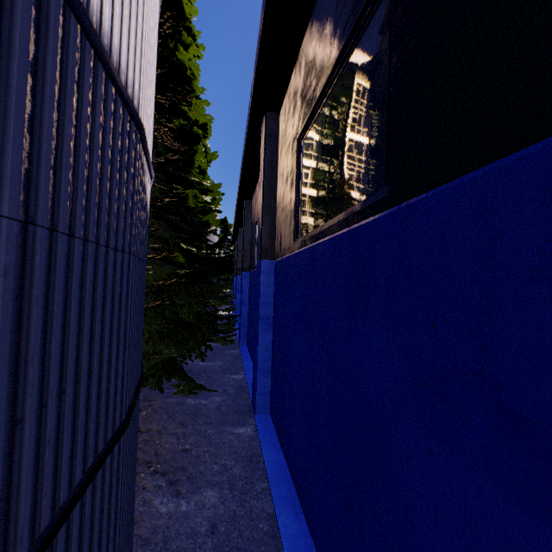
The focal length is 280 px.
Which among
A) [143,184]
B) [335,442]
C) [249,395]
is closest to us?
[143,184]

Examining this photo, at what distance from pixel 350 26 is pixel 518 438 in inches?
196

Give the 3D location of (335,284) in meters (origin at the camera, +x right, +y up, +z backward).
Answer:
(0.87, -0.12, -4.03)

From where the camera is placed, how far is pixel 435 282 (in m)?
2.12

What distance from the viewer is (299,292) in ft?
19.6

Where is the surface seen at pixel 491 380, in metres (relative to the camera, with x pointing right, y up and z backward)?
(1.29, -0.63, -1.65)

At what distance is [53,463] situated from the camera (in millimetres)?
1625

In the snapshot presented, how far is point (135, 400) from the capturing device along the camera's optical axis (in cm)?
337

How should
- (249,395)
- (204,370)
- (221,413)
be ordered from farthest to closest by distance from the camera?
(204,370) > (249,395) > (221,413)

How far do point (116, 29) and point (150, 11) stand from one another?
1.71 metres

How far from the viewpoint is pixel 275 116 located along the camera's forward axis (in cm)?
930

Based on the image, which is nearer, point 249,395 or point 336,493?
point 336,493

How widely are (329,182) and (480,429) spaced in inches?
159

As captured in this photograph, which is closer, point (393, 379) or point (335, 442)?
point (393, 379)

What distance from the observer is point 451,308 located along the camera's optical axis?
1960mm

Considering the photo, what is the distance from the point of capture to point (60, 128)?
5.12ft

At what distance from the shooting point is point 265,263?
9.12 metres

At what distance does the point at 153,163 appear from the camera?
10883mm

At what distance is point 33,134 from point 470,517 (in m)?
3.32

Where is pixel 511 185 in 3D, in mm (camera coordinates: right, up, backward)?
(1346, 514, -1575)

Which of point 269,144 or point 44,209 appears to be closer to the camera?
point 44,209

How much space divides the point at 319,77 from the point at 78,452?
20.7 ft

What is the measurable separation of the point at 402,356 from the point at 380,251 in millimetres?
1065
